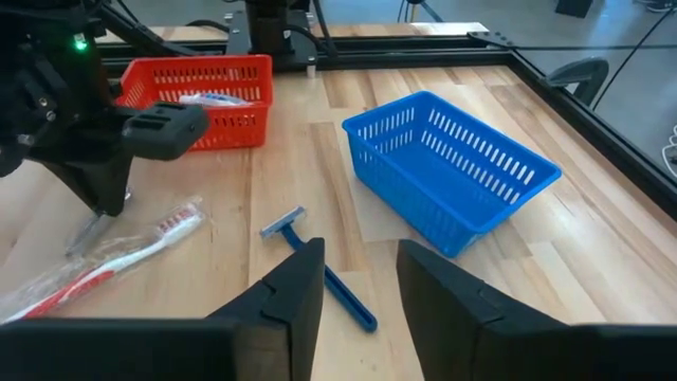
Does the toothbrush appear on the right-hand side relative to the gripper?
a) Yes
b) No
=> b
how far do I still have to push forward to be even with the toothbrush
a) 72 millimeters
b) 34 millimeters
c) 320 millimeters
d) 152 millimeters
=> d
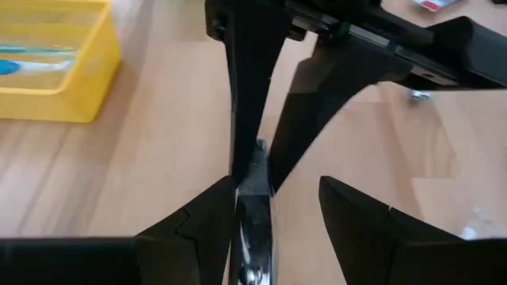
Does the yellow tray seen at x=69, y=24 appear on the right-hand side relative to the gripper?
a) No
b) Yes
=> a
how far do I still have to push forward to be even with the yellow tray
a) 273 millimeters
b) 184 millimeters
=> b
